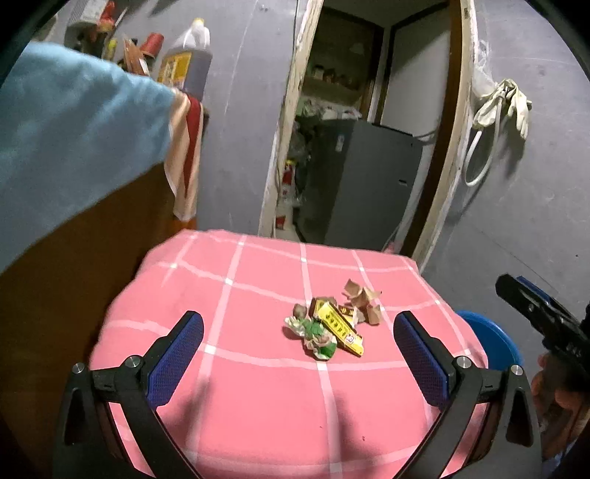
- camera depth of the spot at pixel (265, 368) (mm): 184
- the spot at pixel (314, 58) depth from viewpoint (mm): 1439
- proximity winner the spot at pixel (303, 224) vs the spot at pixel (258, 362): spot at pixel (258, 362)
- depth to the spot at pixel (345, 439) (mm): 130
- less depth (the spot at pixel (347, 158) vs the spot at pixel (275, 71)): spot at pixel (275, 71)
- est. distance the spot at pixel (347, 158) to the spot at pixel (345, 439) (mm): 1090
